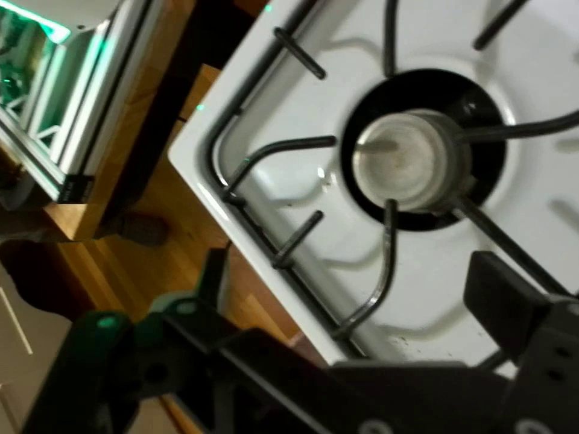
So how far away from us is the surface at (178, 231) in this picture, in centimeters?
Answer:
Around 162.8 centimeters.
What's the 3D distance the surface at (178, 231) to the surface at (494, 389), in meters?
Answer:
Close to 1.602 meters.
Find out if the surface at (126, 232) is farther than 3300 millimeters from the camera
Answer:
no
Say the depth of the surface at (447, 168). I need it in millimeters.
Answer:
Around 265 millimeters.
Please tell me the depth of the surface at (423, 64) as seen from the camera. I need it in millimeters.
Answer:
Depth: 284 millimeters.
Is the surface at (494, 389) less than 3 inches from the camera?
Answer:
no
